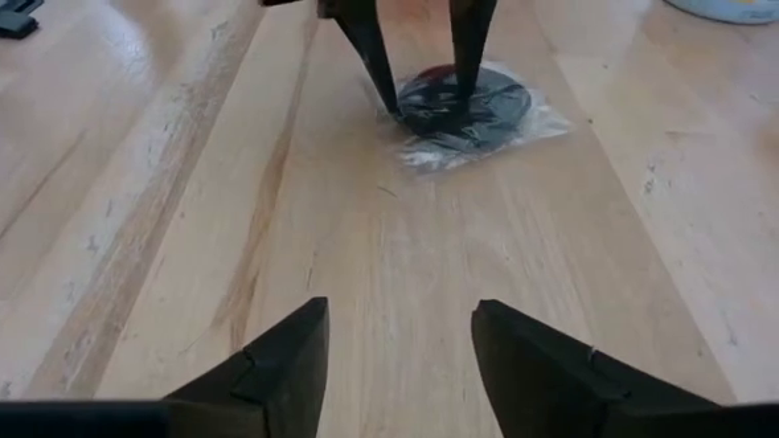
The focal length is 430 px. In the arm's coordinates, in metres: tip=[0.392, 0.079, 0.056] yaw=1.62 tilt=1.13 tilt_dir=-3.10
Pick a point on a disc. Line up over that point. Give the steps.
Disc: pixel (499, 103)
Where the gripper would land: (385, 407)
Error right in the picture: about 0.083 m
Error up in the picture: about 0.197 m
Picture right, in the arm's axes = (cos(yaw), sin(yaw)) = (cos(1.62), sin(1.62)) = (-0.049, 0.999)
Picture up, in the arm's axes = (-sin(yaw), cos(yaw)) = (-0.999, -0.049)
Move = error right * picture right + error up * picture up = 0.083 * (-0.049, 0.999) + 0.197 * (-0.999, -0.049) = (-0.201, 0.073) m
New position = tip + move = (0.392, 0.079) + (-0.201, 0.073) = (0.191, 0.152) m
Length of the move = sqrt((-0.201)^2 + 0.073^2) = 0.214 m
Lined up before moving (within 0.02 m)? 0.214 >= 0.02, so no
